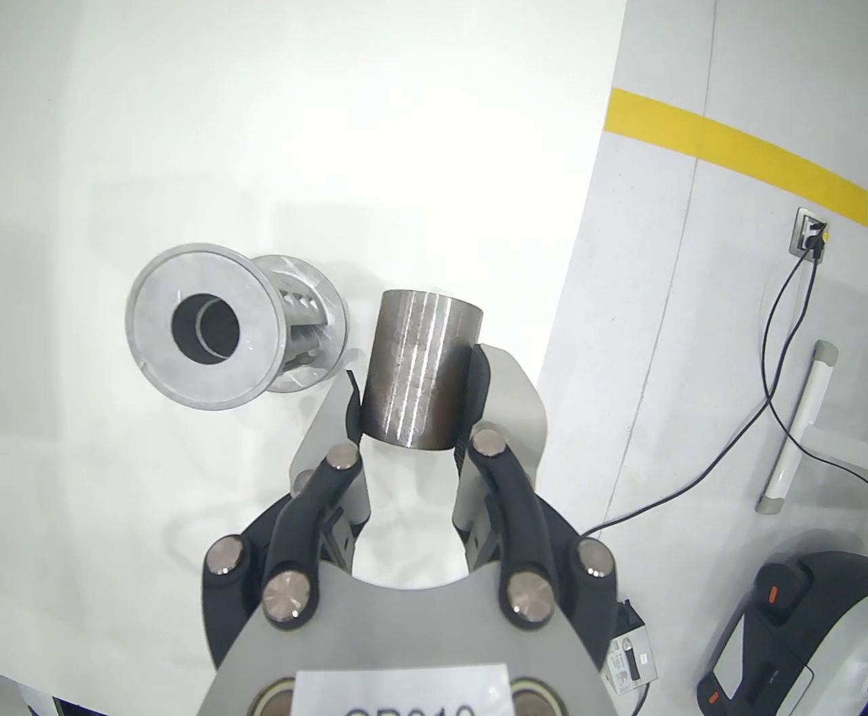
Using a camera-centered coordinate system with x right, y forward, z up, where is the grey round fitting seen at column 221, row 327, in millimeters? [-62, 103, 10]
Output the position of the grey metal cylinder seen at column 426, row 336 relative to the camera: x, y, z in millimeters, axes x right, y forward, z up. [2, 105, 7]
